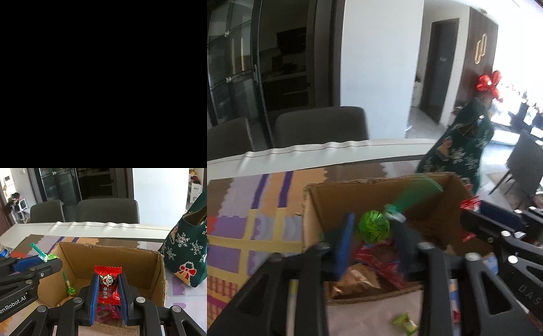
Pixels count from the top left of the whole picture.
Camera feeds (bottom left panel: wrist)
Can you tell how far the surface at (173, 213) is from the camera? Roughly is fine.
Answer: 44 in
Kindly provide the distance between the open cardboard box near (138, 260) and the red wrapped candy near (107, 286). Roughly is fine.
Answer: 5 in
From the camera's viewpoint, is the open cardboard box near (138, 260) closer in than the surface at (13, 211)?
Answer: yes
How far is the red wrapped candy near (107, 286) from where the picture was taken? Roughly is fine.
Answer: 5 in
